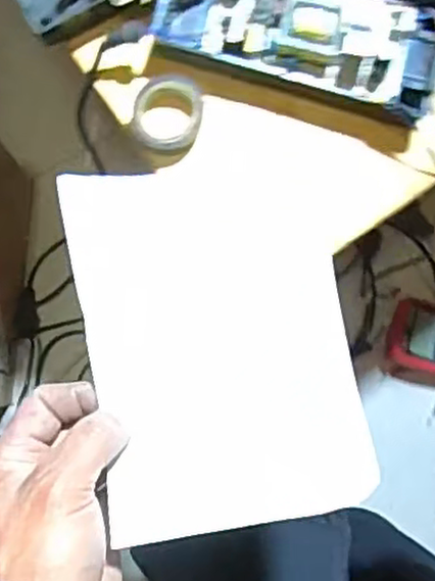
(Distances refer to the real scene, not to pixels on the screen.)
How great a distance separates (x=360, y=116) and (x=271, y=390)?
0.211 m

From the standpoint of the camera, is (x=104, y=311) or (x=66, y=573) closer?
(x=66, y=573)

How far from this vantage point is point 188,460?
0.362 m

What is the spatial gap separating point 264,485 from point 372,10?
0.309 m

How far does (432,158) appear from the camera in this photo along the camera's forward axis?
18.90 inches

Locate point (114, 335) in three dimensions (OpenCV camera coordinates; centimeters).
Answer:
(-5.2, 2.3, 36.6)

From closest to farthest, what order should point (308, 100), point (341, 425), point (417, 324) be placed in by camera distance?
point (341, 425) → point (308, 100) → point (417, 324)

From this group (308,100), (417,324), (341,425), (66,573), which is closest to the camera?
(66,573)

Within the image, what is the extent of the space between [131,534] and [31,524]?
0.054 metres

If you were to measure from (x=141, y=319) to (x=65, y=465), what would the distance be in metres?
0.084

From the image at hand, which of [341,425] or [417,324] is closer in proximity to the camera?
[341,425]

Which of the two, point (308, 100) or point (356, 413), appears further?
point (308, 100)

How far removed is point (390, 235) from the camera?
102.2 centimetres

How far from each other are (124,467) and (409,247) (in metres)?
0.741

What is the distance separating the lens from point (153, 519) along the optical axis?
351mm

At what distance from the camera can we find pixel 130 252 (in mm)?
379

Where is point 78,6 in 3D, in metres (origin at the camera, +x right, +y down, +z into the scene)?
(-0.089, -0.180, 0.469)

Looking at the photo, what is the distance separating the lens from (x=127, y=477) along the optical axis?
35.7cm

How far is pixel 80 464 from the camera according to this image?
328mm

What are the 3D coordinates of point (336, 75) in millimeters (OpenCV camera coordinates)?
(75, -136, 469)

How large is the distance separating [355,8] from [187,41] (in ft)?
0.362

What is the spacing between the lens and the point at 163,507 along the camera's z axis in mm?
354

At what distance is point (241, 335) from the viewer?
37.3cm
